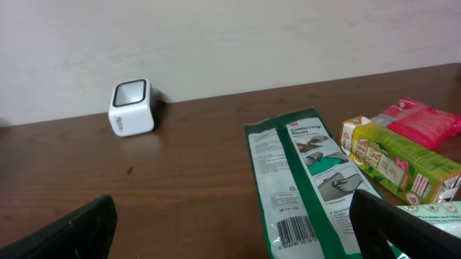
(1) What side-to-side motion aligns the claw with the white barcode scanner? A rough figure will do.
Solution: Left: 20 centimeters.
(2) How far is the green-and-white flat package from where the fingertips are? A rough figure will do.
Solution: About 24 centimeters.
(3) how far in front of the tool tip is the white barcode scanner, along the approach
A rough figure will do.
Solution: About 38 centimeters.
